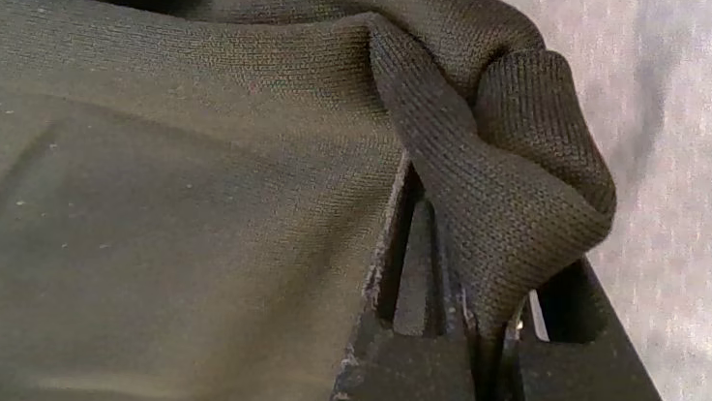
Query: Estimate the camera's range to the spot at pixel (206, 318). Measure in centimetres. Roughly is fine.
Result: 18 centimetres
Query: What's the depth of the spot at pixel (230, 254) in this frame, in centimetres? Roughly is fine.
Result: 18 centimetres
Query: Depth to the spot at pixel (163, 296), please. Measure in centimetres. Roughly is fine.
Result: 19 centimetres
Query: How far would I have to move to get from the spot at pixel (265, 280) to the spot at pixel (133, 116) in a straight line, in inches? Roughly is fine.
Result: 2 inches
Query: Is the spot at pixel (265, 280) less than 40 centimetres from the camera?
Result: yes
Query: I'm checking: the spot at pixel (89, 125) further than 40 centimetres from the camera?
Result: no
